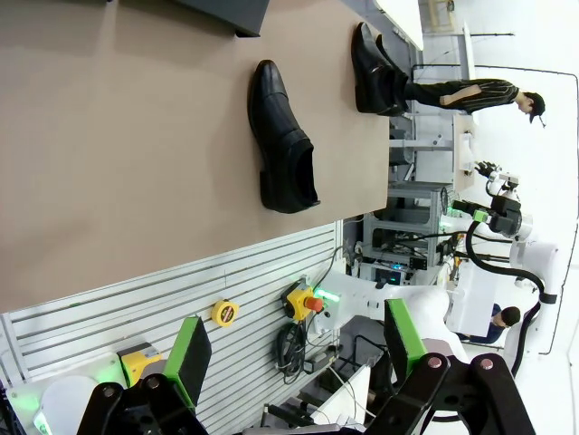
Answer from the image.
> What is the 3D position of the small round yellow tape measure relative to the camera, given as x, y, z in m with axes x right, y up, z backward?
(-0.151, -0.203, -0.725)
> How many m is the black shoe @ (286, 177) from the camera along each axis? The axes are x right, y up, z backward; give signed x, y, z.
(-0.006, 0.075, -0.537)
